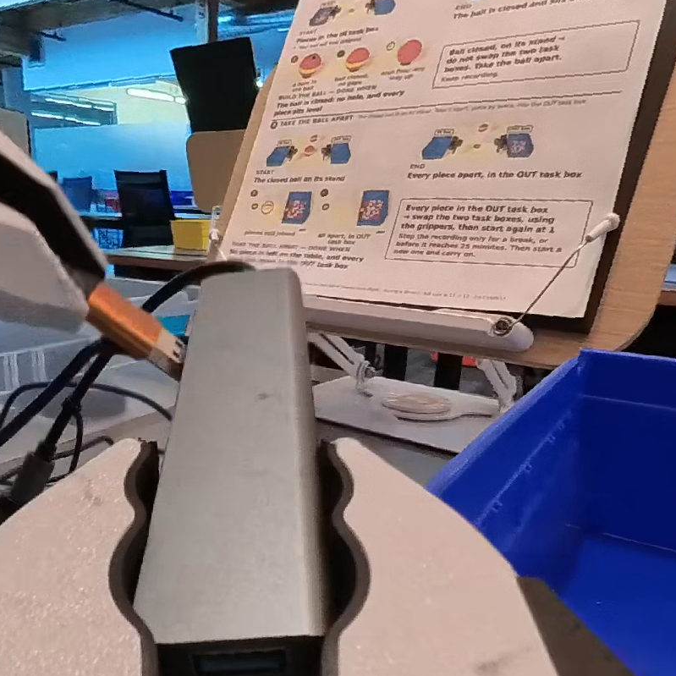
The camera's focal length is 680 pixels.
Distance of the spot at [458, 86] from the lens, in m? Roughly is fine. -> 0.56 m.
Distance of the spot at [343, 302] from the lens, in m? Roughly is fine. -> 0.51 m.
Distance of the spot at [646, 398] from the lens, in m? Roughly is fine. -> 0.39 m.
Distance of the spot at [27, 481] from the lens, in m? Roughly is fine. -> 0.30 m.
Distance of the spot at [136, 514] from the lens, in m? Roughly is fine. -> 0.10 m.
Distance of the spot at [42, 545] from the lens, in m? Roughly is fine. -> 0.09 m.
